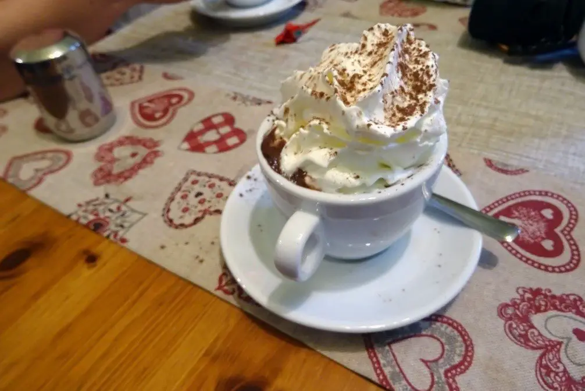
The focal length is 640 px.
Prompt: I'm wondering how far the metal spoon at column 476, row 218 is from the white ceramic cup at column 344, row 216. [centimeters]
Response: 10.1

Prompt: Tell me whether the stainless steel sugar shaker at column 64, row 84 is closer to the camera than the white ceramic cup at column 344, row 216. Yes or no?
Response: no

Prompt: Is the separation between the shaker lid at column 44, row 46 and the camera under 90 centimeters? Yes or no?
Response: yes

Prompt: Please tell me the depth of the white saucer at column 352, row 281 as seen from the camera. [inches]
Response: 15.0

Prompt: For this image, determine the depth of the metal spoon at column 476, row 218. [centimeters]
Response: 39.6

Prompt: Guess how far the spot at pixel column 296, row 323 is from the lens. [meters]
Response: 0.364

